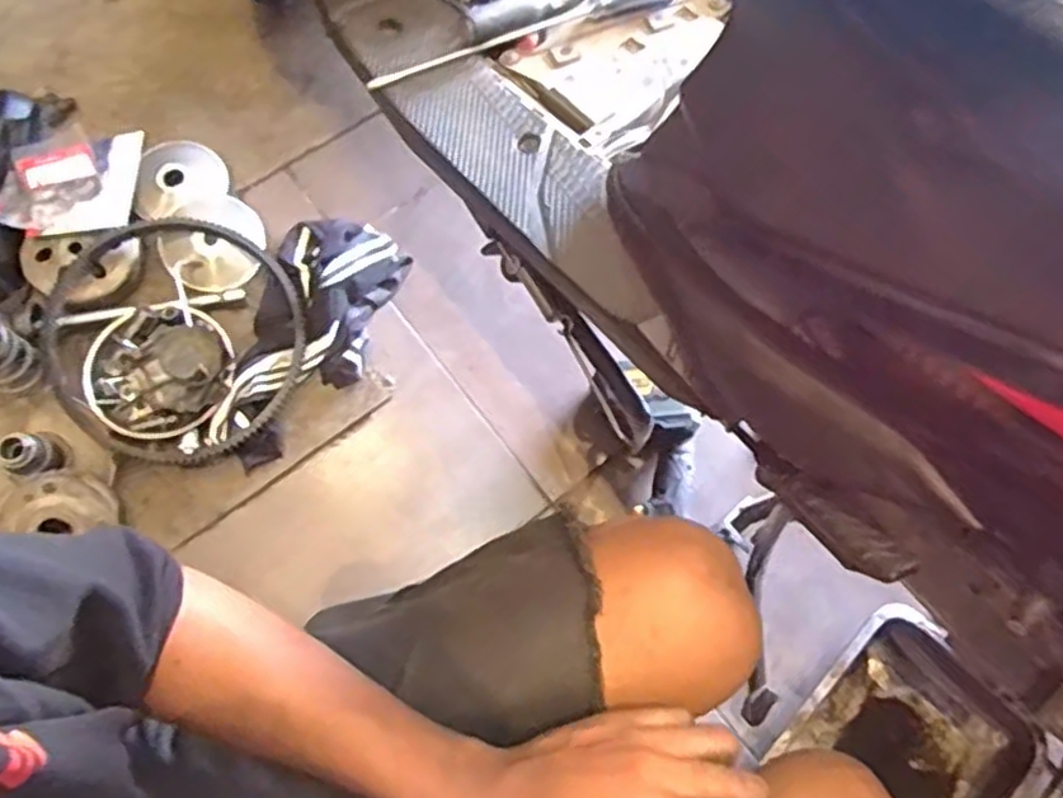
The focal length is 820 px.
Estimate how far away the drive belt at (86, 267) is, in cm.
91.6
